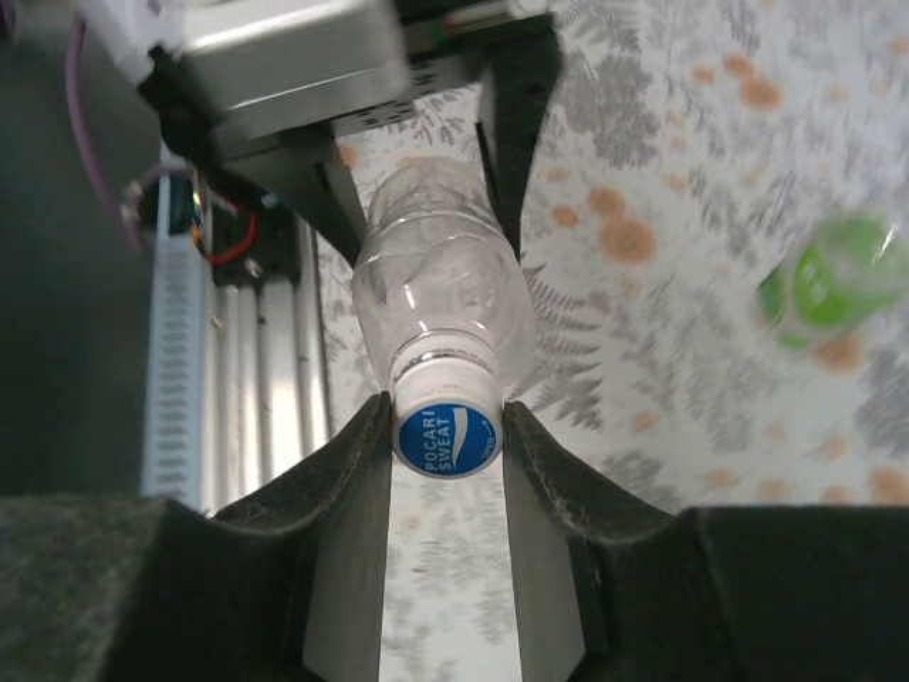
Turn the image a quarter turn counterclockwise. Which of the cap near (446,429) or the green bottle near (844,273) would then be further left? the green bottle
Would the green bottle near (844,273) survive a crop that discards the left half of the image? yes
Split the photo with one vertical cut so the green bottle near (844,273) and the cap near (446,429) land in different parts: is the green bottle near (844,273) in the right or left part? right
